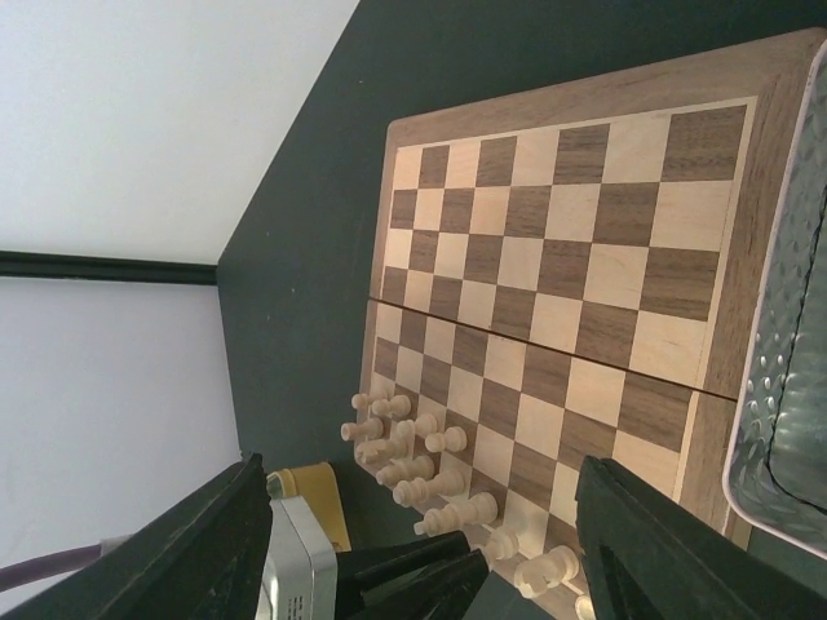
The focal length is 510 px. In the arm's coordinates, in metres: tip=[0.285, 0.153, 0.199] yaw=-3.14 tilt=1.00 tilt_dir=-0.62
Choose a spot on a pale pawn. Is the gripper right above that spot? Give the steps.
Pale pawn: pixel (420, 468)
Going straight down, the gripper lands at: (739, 414)
Offset right in the picture: about -0.200 m
Offset up in the picture: about -0.059 m
Picture right, in the arm's axes = (cos(yaw), sin(yaw)) = (cos(-3.14), sin(-3.14)) = (-1.000, -0.002)
Picture up, in the arm's axes = (-sin(yaw), cos(yaw)) = (0.002, -1.000)
Move = offset right * picture right + offset up * picture up = -0.200 * (-1.000, -0.002) + (-0.059) * (0.002, -1.000) = (0.200, 0.059) m
Goal = tip + move = (0.285, 0.153) + (0.200, 0.059) = (0.485, 0.212) m
Length of the move = sqrt(0.200^2 + 0.059^2) = 0.209 m
Lined up (within 0.02 m)? 0.209 >= 0.02, so no
